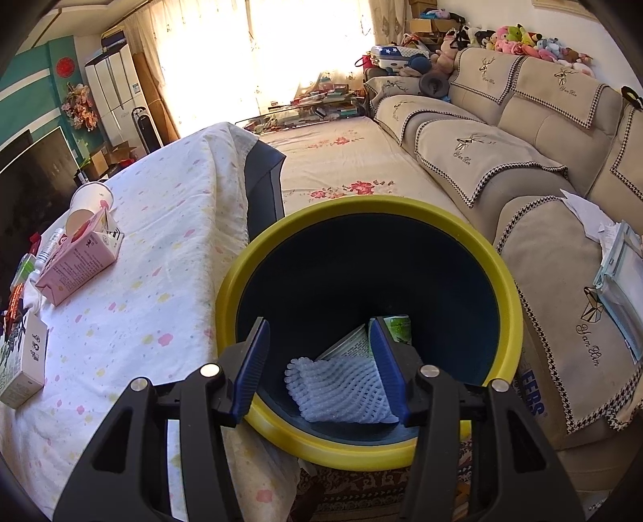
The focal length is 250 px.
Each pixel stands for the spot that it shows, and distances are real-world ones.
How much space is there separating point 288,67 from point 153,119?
1.537m

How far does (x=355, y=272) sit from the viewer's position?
0.280 metres

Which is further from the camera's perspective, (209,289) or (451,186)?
(451,186)

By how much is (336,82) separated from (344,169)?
1.650 metres

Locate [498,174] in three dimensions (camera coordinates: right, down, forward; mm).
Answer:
(595, -291, 624)

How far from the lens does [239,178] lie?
1.011ft

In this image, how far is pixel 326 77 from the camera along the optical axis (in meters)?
2.104

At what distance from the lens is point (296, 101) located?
214.4cm

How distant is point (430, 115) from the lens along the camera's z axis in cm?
109.2

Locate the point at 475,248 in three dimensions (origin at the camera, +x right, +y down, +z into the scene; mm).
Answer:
(135, -12, 184)

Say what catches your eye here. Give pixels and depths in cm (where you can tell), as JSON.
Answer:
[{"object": "beige sofa", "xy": [523, 141]}, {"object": "white foam net", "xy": [338, 390]}, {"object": "green-printed carton", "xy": [398, 329], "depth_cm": 29.2}, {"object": "yellow-rimmed bin", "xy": [510, 305], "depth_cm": 13.7}]

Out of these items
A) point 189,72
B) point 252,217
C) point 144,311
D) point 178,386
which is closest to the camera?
point 178,386

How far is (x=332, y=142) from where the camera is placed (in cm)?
164.4

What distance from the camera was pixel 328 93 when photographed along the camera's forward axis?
2013 mm

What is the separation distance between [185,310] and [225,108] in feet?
9.400

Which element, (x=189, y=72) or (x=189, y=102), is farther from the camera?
(x=189, y=102)

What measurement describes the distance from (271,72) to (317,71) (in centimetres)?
48.6

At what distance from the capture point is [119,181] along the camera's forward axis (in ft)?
1.040
